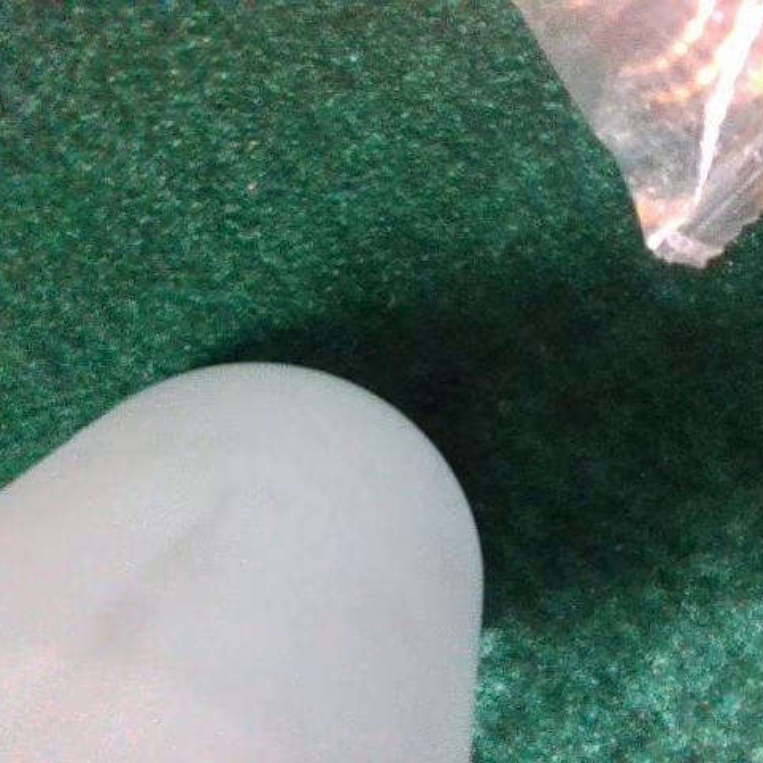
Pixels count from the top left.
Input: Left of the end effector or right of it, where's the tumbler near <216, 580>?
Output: left
